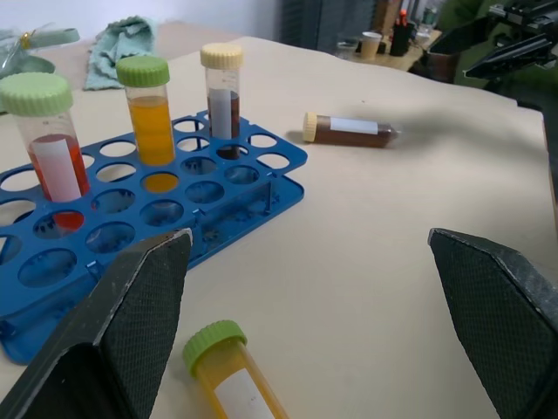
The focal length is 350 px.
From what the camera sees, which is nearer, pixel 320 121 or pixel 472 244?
pixel 472 244

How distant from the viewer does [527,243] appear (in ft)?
0.947

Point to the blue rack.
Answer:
(218, 209)

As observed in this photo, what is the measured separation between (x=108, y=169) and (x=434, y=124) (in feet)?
1.345

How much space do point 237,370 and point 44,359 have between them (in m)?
0.131

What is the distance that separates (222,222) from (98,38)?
23.17 inches

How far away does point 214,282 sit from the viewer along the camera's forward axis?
23.8 centimetres

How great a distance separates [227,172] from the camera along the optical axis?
0.891ft

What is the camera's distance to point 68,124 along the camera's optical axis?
0.206 m

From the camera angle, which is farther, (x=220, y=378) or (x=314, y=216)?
(x=314, y=216)

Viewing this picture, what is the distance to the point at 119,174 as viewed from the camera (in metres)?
0.308

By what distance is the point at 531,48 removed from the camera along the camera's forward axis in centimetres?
31.0

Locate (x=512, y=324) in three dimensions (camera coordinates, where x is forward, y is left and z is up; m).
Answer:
(0.066, -0.044, -0.022)

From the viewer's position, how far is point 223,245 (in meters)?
0.262

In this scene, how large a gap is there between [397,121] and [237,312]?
14.31 inches

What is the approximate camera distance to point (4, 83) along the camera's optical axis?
7.34 inches

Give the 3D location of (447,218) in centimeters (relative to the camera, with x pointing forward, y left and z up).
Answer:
(30.7, -14.8, -0.7)

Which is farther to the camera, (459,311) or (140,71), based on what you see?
(140,71)
